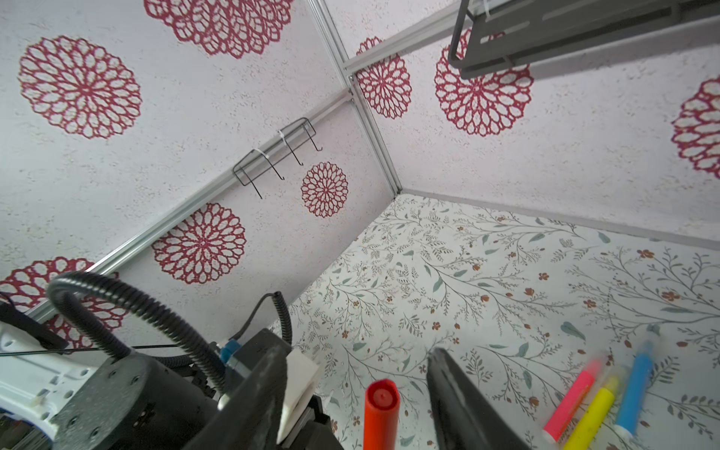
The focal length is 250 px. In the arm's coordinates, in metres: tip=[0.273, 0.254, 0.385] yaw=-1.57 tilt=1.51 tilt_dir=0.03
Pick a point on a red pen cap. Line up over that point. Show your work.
Red pen cap: at (381, 394)
Going straight down, the gripper lands at: (391, 406)
Error right in the picture ≈ -0.005 m
Error up in the picture ≈ 0.007 m
Picture right, in the arm's axes = (cos(yaw), sin(yaw)) = (cos(-1.57), sin(-1.57)) = (0.001, -1.000)
Picture up, in the arm's axes = (-sin(yaw), cos(yaw)) = (1.000, 0.001)
Move = error right × picture right + error up × picture up = -0.005 × (0.001, -1.000) + 0.007 × (1.000, 0.001) = (0.007, 0.005) m
Goal = tip + move = (0.273, 0.254) + (0.007, 0.005) = (0.280, 0.259) m
Length of the move = √(0.007² + 0.005²) = 0.009 m
Lined up before the move (within 0.02 m)? 0.009 < 0.02, so yes
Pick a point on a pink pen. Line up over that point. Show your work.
Pink pen: at (558, 422)
Going straight down, the gripper lands at: (391, 406)
Error right in the picture ≈ 0.102 m
Error up in the picture ≈ 0.091 m, ignoring height (the point only appears below the landing spot because of the viewpoint)
Picture right, in the arm's axes = (cos(yaw), sin(yaw)) = (cos(-1.57), sin(-1.57)) = (0.001, -1.000)
Picture up, in the arm's axes = (-sin(yaw), cos(yaw)) = (1.000, 0.001)
Move = error right × picture right + error up × picture up = 0.102 × (0.001, -1.000) + 0.091 × (1.000, 0.001) = (0.091, -0.102) m
Goal = tip + move = (0.273, 0.254) + (0.091, -0.102) = (0.364, 0.152) m
Length of the move = √(0.091² + (-0.102)²) = 0.137 m
Lined up before the move (within 0.02 m)? 0.137 ≥ 0.02, so no
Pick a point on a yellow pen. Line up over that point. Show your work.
Yellow pen: at (588, 425)
Going straight down, the gripper lands at: (391, 406)
Error right in the picture ≈ 0.129 m
Error up in the picture ≈ 0.082 m, ignoring height (the point only appears below the landing spot because of the viewpoint)
Picture right, in the arm's axes = (cos(yaw), sin(yaw)) = (cos(-1.57), sin(-1.57)) = (0.001, -1.000)
Picture up, in the arm's axes = (-sin(yaw), cos(yaw)) = (1.000, 0.001)
Move = error right × picture right + error up × picture up = 0.129 × (0.001, -1.000) + 0.082 × (1.000, 0.001) = (0.082, -0.129) m
Goal = tip + move = (0.273, 0.254) + (0.082, -0.129) = (0.355, 0.125) m
Length of the move = √(0.082² + (-0.129)²) = 0.153 m
Lined up before the move (within 0.02 m)? 0.153 ≥ 0.02, so no
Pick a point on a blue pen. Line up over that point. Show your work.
Blue pen: at (628, 413)
Going straight down, the gripper lands at: (391, 406)
Error right in the picture ≈ 0.174 m
Error up in the picture ≈ 0.086 m, ignoring height (the point only appears below the landing spot because of the viewpoint)
Picture right, in the arm's axes = (cos(yaw), sin(yaw)) = (cos(-1.57), sin(-1.57)) = (0.001, -1.000)
Picture up, in the arm's axes = (-sin(yaw), cos(yaw)) = (1.000, 0.001)
Move = error right × picture right + error up × picture up = 0.174 × (0.001, -1.000) + 0.086 × (1.000, 0.001) = (0.086, -0.174) m
Goal = tip + move = (0.273, 0.254) + (0.086, -0.174) = (0.359, 0.080) m
Length of the move = √(0.086² + (-0.174)²) = 0.194 m
Lined up before the move (within 0.02 m)? 0.194 ≥ 0.02, so no
